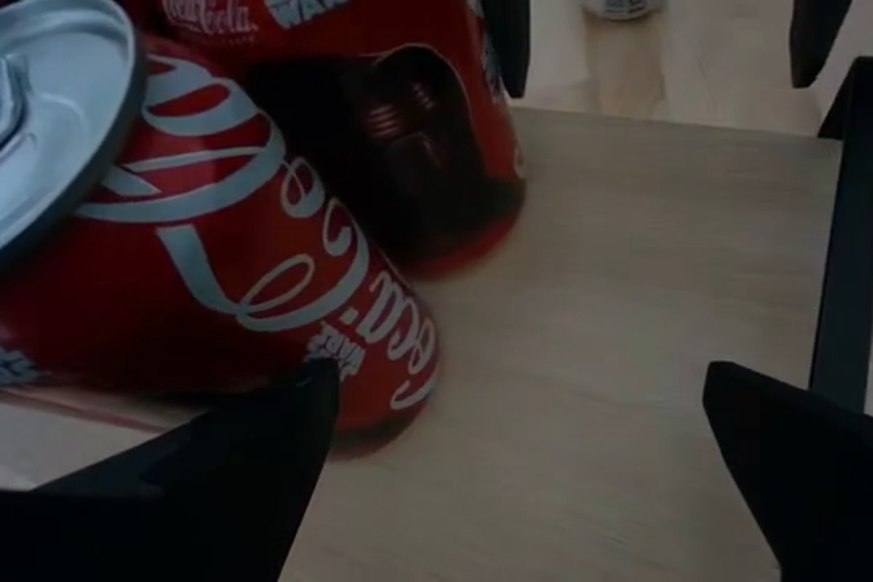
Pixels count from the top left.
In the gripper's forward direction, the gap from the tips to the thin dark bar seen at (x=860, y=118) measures 5.4 cm.
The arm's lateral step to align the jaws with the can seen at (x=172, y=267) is 5.4 cm to the left.
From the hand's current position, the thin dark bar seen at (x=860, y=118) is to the right.
